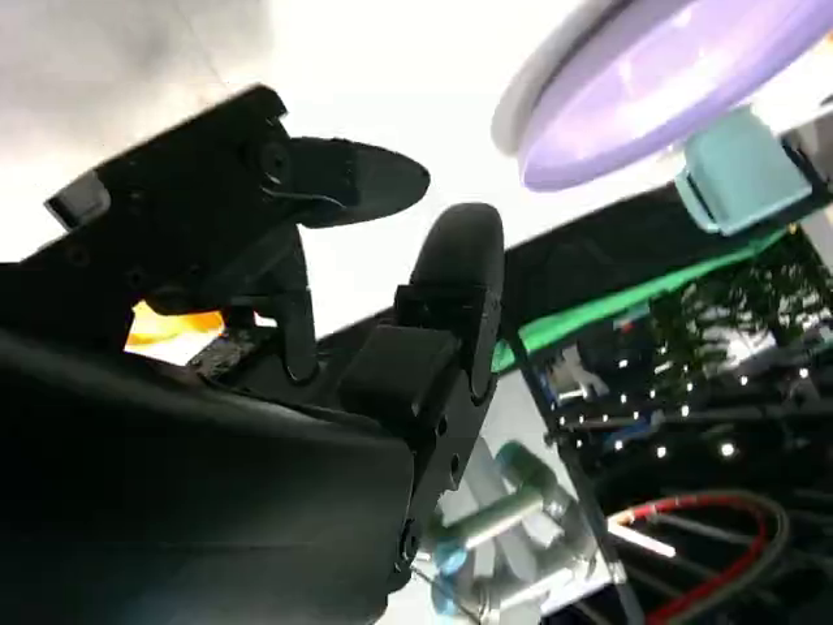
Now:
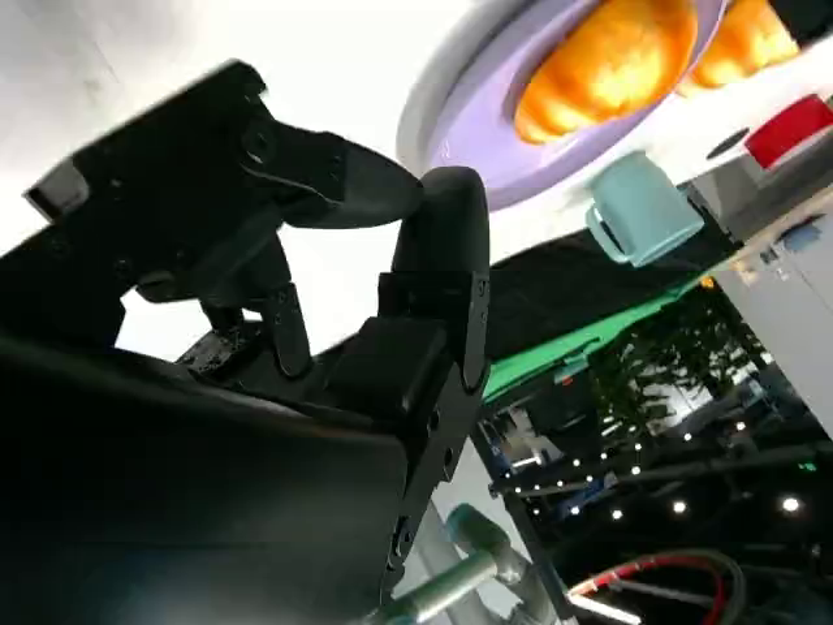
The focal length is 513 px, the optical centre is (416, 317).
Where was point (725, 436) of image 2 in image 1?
[785, 382]
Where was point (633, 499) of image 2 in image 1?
[679, 438]
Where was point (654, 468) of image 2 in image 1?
[704, 409]
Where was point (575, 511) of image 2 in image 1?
[619, 445]
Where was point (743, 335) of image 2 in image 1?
[822, 280]
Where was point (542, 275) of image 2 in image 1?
[612, 224]
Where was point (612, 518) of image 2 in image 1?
[656, 455]
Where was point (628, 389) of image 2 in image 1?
[685, 331]
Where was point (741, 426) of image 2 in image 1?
[804, 373]
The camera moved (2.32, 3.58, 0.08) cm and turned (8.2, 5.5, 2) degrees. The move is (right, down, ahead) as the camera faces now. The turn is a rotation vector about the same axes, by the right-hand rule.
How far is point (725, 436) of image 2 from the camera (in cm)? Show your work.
In image 1: (785, 382)
Lens distortion: small
Without the rotation = (785, 382) rotated by (-8.2, -5.5, -2) degrees = (726, 440)
Shift in y = 440 - 436 = 4 px, too small to triangulate
Depth ~ 456.9 cm
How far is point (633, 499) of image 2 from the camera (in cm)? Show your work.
In image 1: (679, 438)
Lens distortion: small
Without the rotation = (679, 438) rotated by (-8.2, -5.5, -2) degrees = (634, 503)
Shift in y = 503 - 499 = 4 px, too small to triangulate
Depth ~ 512.4 cm
